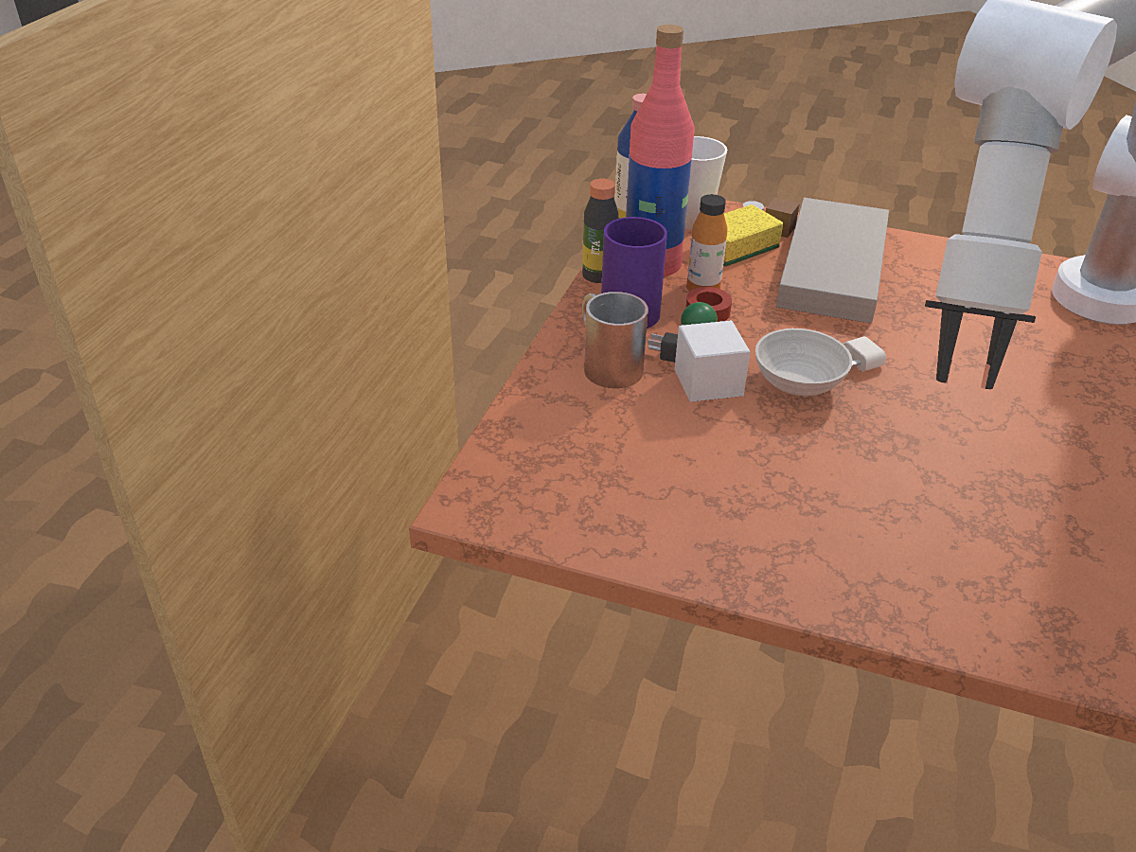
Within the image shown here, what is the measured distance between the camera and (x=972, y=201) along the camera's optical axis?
2.948 ft

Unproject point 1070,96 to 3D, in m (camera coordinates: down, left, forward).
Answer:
(-0.262, -0.399, 0.835)

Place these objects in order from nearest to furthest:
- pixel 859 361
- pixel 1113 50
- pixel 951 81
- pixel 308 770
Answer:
1. pixel 1113 50
2. pixel 859 361
3. pixel 308 770
4. pixel 951 81

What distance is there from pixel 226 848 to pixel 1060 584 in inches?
49.87

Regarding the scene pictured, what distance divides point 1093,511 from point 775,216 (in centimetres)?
59.2

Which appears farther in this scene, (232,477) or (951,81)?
(951,81)

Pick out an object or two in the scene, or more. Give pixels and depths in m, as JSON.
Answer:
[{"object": "cube", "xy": [711, 361], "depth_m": 1.110}]

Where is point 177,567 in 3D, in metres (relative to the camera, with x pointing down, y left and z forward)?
(0.162, 0.448, 1.205)

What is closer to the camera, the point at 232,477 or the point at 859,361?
the point at 859,361

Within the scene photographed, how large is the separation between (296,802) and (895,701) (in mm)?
1020

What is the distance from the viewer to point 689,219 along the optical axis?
1.434 meters

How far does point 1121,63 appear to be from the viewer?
4114 mm

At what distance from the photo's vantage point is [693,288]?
1.310 meters

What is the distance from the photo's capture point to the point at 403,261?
1.603 meters

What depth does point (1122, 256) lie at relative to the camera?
1243 mm

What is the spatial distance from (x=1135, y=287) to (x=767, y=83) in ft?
9.950

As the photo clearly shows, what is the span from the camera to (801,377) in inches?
46.22

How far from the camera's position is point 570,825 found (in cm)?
163.6
